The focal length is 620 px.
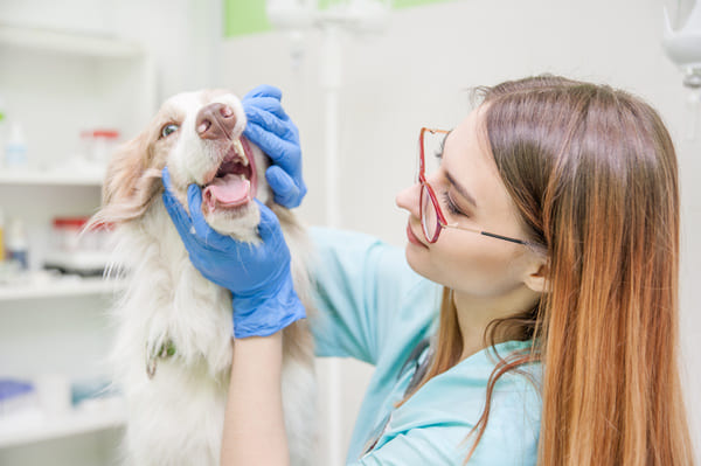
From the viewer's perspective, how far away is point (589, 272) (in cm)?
71

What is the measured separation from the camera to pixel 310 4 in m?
1.70

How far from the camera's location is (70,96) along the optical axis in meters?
2.25

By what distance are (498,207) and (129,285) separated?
0.58 m

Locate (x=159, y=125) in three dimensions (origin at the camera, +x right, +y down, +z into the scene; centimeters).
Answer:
(-28, -16, 91)

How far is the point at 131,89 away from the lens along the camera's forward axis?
7.22 feet

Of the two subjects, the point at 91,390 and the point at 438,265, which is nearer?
the point at 438,265

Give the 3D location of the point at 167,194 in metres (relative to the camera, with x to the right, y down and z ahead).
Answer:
(-0.26, -0.05, 0.88)

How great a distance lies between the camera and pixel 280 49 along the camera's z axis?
6.76ft

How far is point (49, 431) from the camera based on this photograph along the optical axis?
1939 mm

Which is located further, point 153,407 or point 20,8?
point 20,8

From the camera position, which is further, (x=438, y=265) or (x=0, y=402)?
(x=0, y=402)

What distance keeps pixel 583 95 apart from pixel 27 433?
1.91 meters

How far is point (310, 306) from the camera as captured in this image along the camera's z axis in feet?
3.44

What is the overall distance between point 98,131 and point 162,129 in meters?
1.36

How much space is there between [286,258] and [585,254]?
42 centimetres

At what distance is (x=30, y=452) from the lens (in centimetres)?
225

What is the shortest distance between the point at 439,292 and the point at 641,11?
2.23ft

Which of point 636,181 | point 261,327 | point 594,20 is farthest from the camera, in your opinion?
point 594,20

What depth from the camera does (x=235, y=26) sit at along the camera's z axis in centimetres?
228

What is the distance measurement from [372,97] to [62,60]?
1.22 m

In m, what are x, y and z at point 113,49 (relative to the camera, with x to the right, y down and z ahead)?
(-0.81, -0.63, 2.10)

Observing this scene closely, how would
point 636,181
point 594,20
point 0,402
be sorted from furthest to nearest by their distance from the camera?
point 0,402
point 594,20
point 636,181
